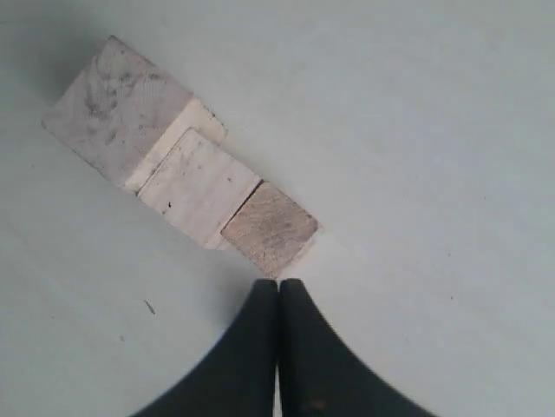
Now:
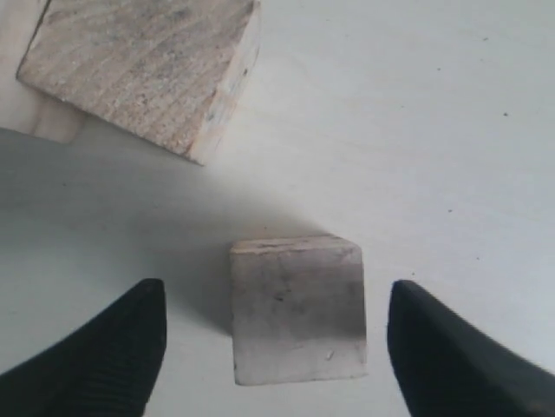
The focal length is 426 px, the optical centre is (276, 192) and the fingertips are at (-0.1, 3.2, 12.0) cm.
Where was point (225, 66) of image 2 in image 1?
[298, 249]
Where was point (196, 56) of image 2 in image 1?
[288, 242]
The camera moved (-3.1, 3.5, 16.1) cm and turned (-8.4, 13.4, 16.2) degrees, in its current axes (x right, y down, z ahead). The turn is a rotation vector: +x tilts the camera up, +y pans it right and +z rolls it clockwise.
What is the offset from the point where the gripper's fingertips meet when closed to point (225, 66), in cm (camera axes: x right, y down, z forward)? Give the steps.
Same point in image 1: (298, 249)
Lens distortion: small
Without the rotation = (298, 249) rotated by (8.4, -13.4, -16.2) degrees = (205, 193)
Shift in y = 193 − 66 = 127 px
Pixels from centre = 193 − 192 = 1 px
Depth = (focal length × move down − pixels from centre × move ahead) / shift = (426 × 3.5 − 1 × 16.1) / 127 = (1491 − 16.1) / 127 = 1474.9 / 127 = 11.6 cm
Right of the camera = (x − centre x) × depth / focal length = (225 − 276) × 11.6 / 426 = -1.4 cm
Down from the camera = (y − centre y) × depth / focal length = (66 − 192) × 11.6 / 426 = -3.4 cm
Offset = (right, down, depth) − fingertips = (-1.4, -3.4, 11.6) − (-0.1, 3.2, 12.0) = (-1.3, -6.6, -0.4) cm
Is that point where the fingertips would close? no
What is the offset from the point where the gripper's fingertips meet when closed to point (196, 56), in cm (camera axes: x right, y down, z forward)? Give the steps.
Same point in image 1: (288, 242)
Lens distortion: small
Without the rotation = (288, 242) rotated by (8.4, -13.4, -16.2) degrees = (193, 189)
Shift in y = 189 − 56 = 133 px
Pixels from centre = 189 − 192 = -3 px
Depth = (focal length × move down − pixels from centre × move ahead) / shift = (426 × 3.5 − (-3) × 16.1) / 133 = (1491 − (-48.3)) / 133 = 1539.3 / 133 = 11.6 cm
Right of the camera = (x − centre x) × depth / focal length = (196 − 276) × 11.6 / 426 = -2.2 cm
Down from the camera = (y − centre y) × depth / focal length = (56 − 192) × 11.6 / 426 = -3.7 cm
Offset = (right, down, depth) − fingertips = (-2.2, -3.7, 11.6) − (-0.1, 3.2, 12.0) = (-2.1, -6.9, -0.4) cm
Is that point where the fingertips would close? no
